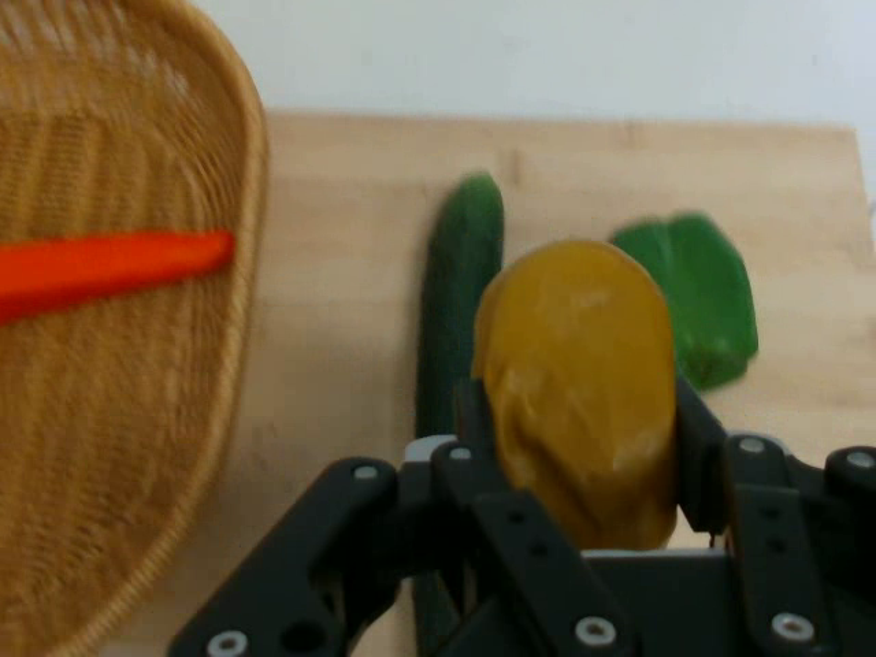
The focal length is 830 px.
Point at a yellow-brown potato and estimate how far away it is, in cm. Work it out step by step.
Location: (581, 382)
Edges: (487, 394), (675, 394)
Span in pixels = 675 - 487 = 188 px
Real span: about 3.9 cm
Distance = focal length * real span / span in pixels = 830 * 3.9 / 188 = 17.2 cm
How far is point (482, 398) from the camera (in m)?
0.173
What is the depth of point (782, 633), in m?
0.092
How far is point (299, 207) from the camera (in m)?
0.438
